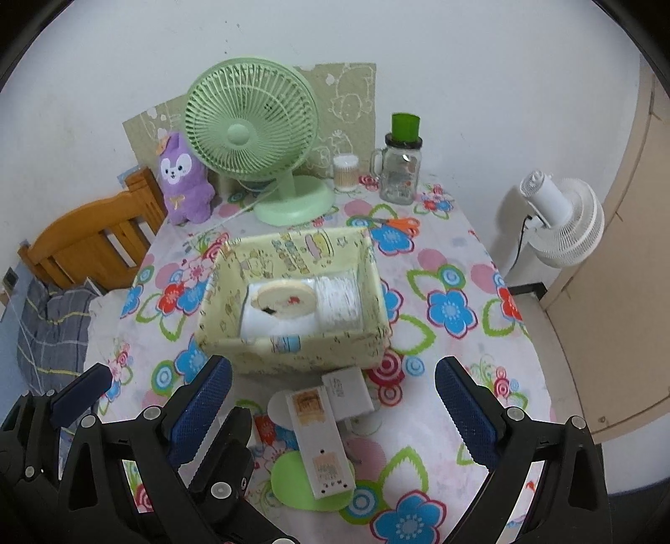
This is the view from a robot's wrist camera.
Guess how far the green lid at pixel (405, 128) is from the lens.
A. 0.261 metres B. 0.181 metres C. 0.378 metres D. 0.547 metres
C.
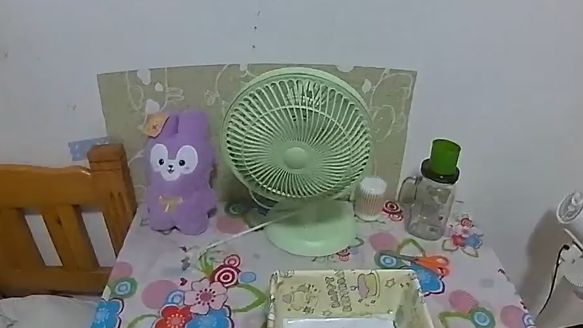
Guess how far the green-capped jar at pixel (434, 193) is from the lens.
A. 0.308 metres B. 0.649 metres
B.
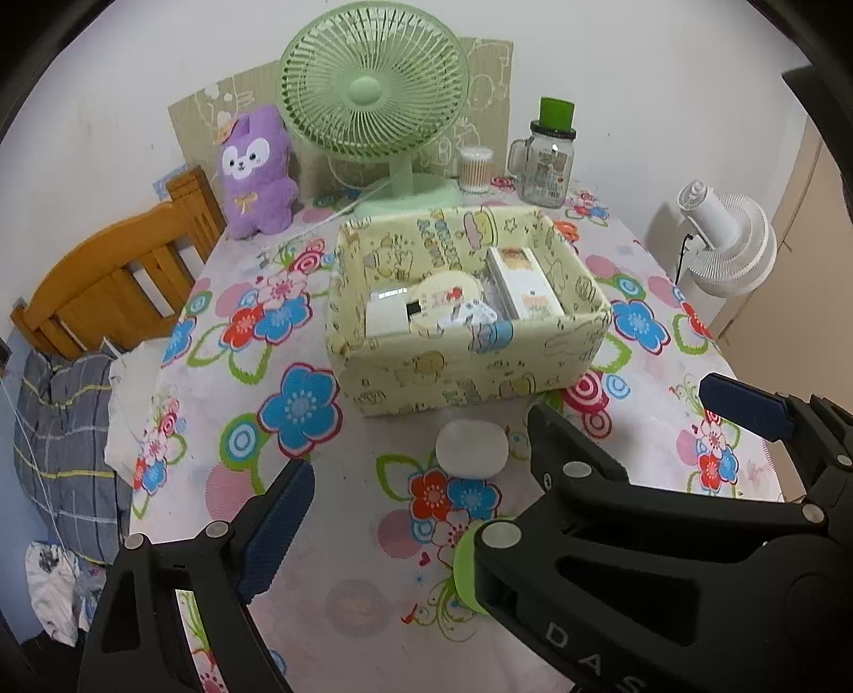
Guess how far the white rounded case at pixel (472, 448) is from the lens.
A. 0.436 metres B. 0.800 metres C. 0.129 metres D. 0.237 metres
D.
